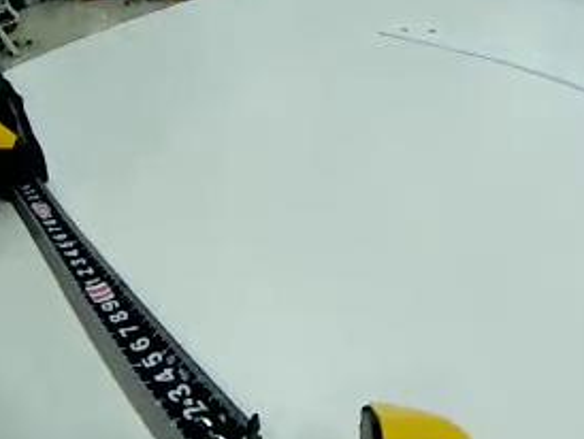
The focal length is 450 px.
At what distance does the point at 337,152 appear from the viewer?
0.959 ft

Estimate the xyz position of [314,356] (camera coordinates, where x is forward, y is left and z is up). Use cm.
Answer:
(17.5, -1.1, -5.4)

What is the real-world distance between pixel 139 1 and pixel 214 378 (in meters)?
5.017

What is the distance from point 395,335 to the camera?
181 mm

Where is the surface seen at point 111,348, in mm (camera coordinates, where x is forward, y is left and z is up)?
(179, 76, -57)

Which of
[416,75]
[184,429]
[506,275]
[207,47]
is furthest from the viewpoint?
[207,47]

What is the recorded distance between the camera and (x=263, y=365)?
17.3cm

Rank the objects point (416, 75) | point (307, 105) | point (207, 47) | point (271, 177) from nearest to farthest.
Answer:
point (271, 177)
point (307, 105)
point (416, 75)
point (207, 47)

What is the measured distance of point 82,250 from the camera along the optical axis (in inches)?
8.67

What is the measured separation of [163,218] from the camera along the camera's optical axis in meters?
0.249

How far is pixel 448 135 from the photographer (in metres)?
0.301

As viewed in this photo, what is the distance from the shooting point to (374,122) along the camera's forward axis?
32.1 centimetres

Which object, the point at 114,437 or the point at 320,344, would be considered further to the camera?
the point at 320,344

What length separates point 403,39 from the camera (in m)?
0.468

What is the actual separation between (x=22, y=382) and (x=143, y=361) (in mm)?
60

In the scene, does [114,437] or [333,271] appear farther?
[333,271]

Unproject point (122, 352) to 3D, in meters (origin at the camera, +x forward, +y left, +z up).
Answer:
(0.166, 0.066, -0.054)

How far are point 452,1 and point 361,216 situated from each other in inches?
21.60

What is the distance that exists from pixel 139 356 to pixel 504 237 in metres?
0.185

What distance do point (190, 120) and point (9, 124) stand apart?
0.142 m

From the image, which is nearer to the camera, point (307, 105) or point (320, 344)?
point (320, 344)

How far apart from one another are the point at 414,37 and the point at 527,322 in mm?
387

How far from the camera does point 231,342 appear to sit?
182 millimetres
